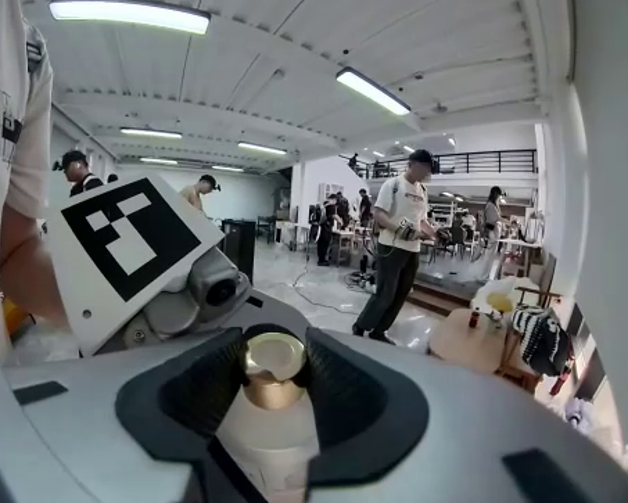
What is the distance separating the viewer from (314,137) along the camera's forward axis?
4120 millimetres

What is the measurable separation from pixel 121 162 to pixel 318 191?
18.186 ft

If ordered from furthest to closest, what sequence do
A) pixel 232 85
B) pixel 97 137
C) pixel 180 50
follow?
pixel 97 137 → pixel 232 85 → pixel 180 50

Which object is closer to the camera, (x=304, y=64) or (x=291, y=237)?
(x=304, y=64)

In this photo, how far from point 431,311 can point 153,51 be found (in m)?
4.694

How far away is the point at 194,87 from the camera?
2101 mm

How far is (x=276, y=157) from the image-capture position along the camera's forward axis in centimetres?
501.3

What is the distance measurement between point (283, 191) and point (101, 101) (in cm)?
440.9

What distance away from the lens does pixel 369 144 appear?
12.849ft

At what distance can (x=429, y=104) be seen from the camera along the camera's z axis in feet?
8.255

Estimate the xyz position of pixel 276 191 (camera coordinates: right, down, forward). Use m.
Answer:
(-0.970, -1.579, 5.322)

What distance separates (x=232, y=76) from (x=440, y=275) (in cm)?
448.1

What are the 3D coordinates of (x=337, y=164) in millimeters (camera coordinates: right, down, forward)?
(641, -2177, 5028)

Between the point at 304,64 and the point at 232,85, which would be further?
the point at 232,85

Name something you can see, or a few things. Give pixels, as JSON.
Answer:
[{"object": "small container", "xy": [275, 362]}]

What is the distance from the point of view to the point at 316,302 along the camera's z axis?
9.340 ft

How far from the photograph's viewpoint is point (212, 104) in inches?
104.52

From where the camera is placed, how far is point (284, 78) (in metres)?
2.092
